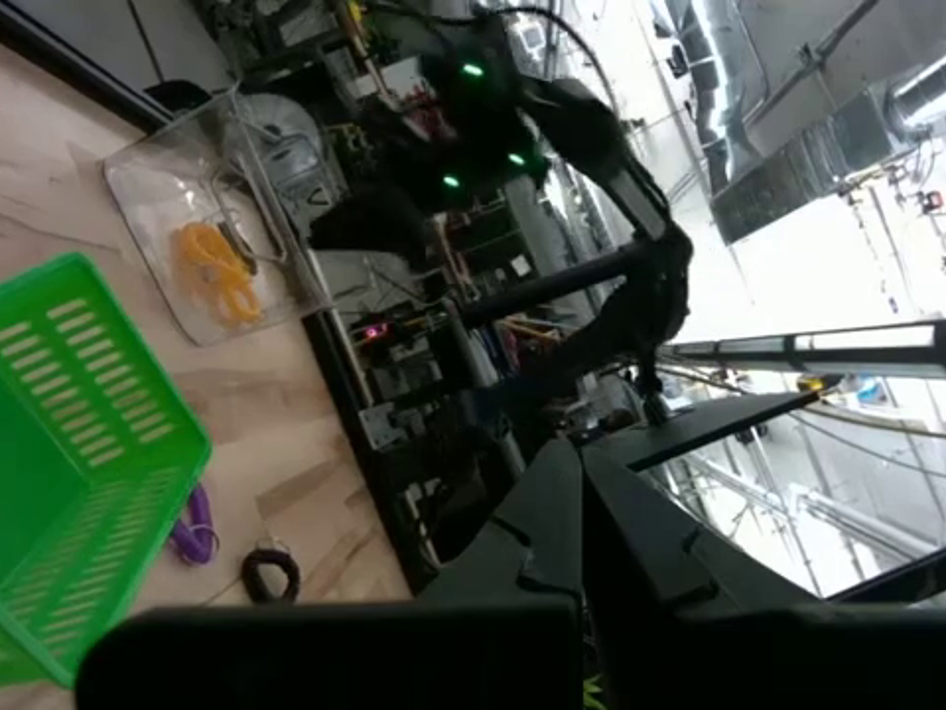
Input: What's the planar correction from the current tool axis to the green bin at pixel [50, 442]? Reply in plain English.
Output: Go 0.245m left and 0.089m down.
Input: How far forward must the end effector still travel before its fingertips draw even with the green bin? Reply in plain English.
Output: About 0.182m, forward only.
